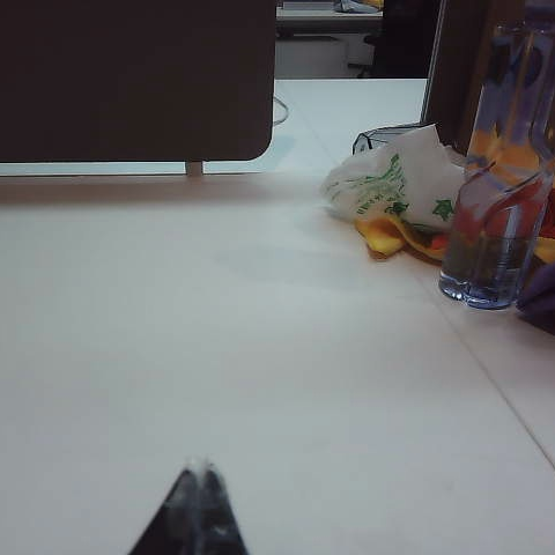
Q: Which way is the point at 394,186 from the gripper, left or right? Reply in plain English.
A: Compared with the jaws, the point at 394,186 is off to the right.
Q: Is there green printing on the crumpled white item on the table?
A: Yes, the crumpled white item has green printing on it.
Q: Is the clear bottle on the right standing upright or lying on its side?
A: Standing upright
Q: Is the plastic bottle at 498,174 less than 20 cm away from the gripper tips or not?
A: no
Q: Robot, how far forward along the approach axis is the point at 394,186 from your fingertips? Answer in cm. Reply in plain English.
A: Looking down the gripper's axis, the fingertips are behind the point at 394,186 by 39.5 cm.
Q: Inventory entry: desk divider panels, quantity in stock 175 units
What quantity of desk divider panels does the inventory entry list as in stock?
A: 175 units
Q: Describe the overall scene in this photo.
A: A white tabletop fills most of the view, with a dark divider panel at the upper left. On the right are a clear bottle, a crumpled white item with green printing, and some yellow, red and purple items. The dark tip of a gripper shows at the bottom edge.
